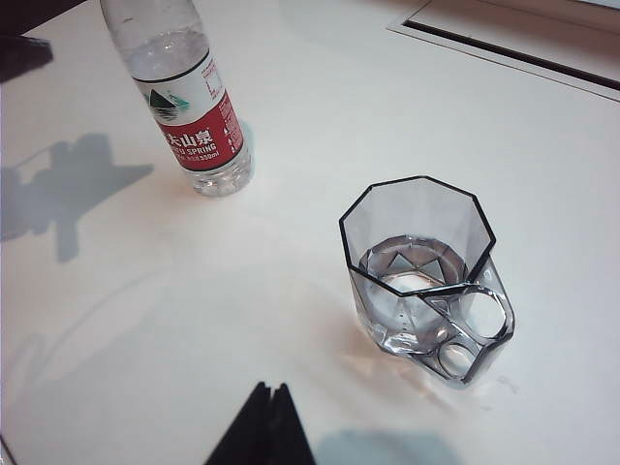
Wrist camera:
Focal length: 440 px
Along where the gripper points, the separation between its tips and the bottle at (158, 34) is 0.24 m.
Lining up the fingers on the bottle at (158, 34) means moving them 0.09 m left and 0.04 m up.
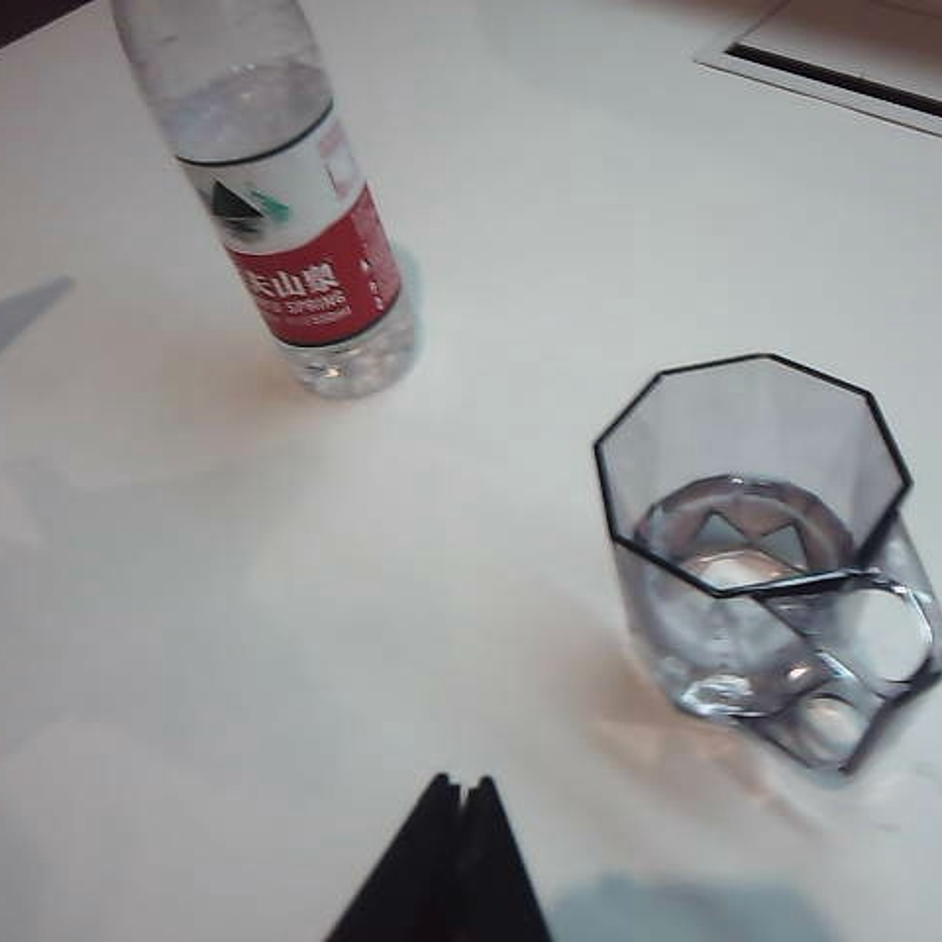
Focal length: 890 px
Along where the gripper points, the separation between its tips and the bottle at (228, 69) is 0.24 m.
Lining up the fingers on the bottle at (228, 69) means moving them 0.10 m left and 0.04 m up.
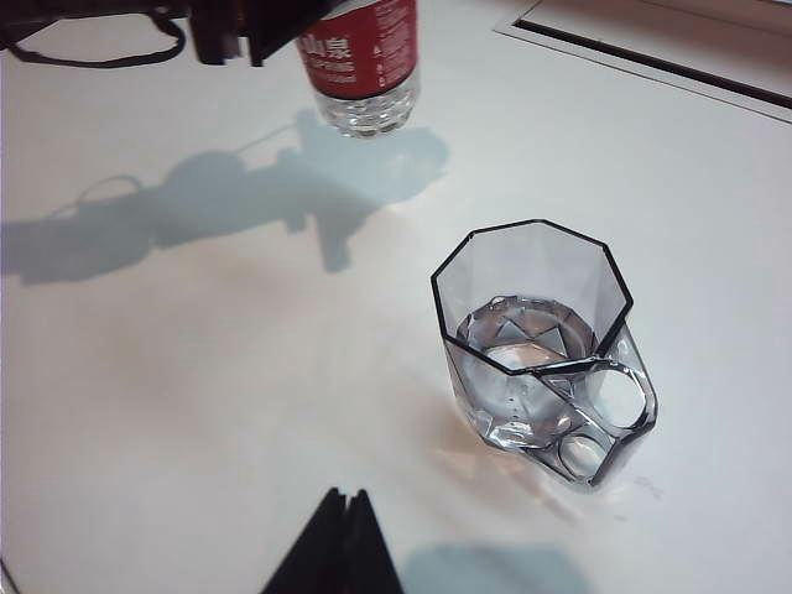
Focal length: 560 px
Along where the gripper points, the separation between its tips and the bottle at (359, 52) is 0.25 m.
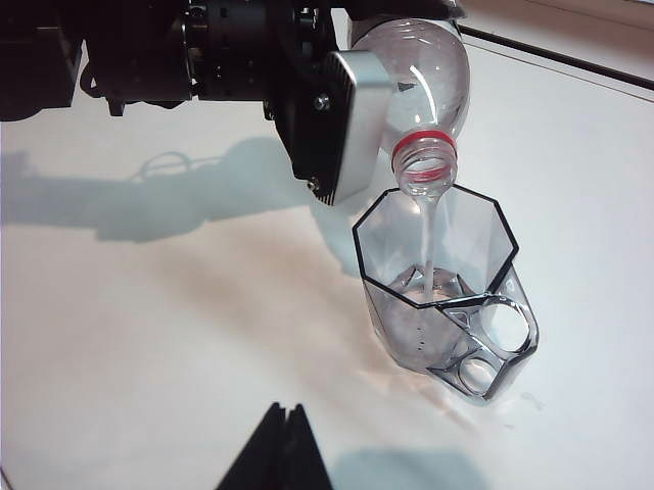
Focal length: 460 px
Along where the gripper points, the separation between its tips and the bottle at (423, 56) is 0.17 m.
